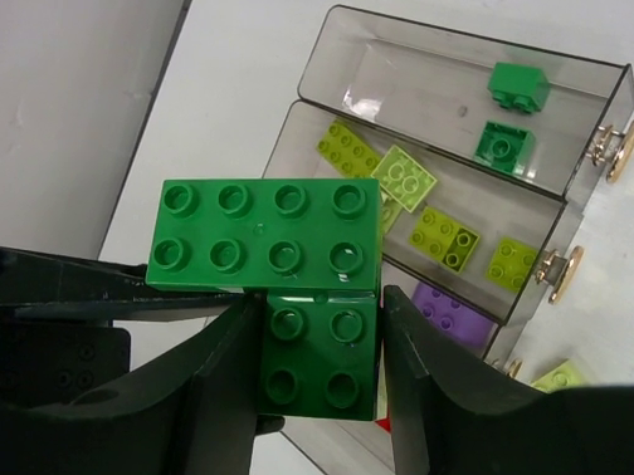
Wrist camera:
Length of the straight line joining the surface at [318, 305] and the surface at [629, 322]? About 0.254 m.
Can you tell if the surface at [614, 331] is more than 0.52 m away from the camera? Nope.
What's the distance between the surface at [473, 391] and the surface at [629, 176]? About 0.295 m.
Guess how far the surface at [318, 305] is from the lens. About 0.132 m.
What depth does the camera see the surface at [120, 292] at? About 0.148 m.
